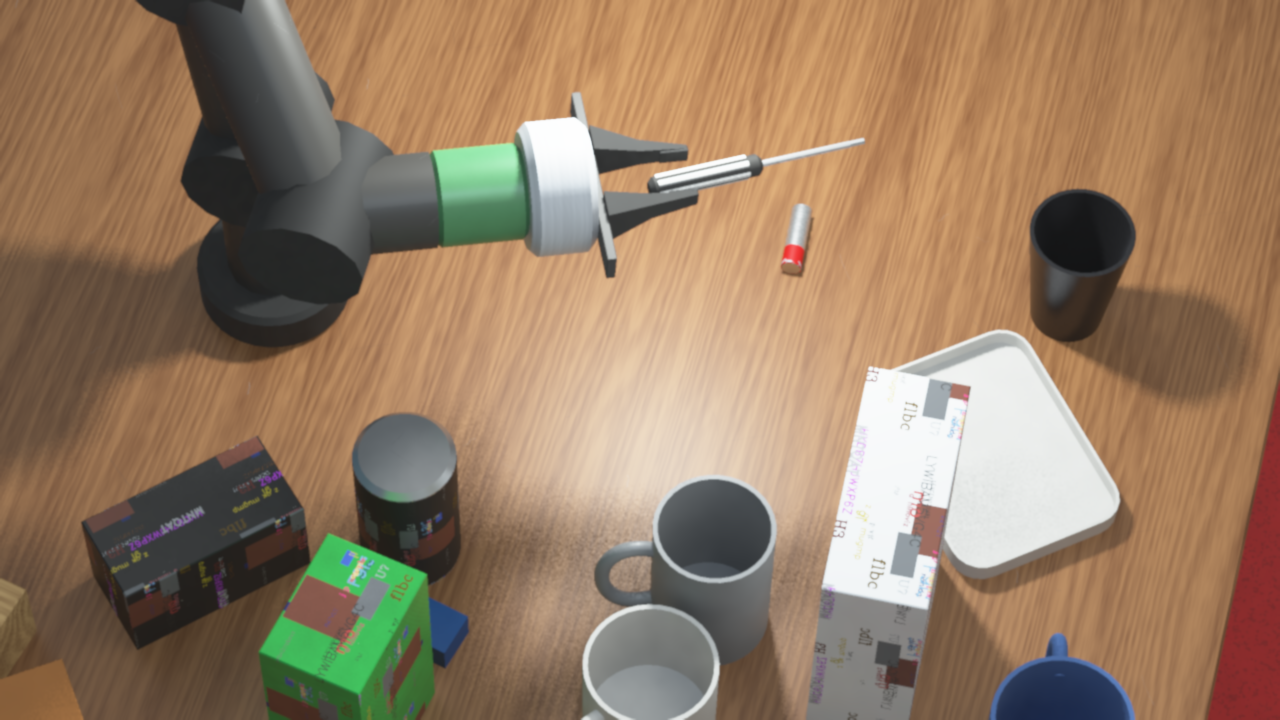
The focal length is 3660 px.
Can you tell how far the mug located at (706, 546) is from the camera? about 2.38 m
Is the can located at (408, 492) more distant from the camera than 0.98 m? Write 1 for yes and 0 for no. 1
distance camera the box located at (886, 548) about 2.16 m
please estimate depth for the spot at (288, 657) about 2.18 m
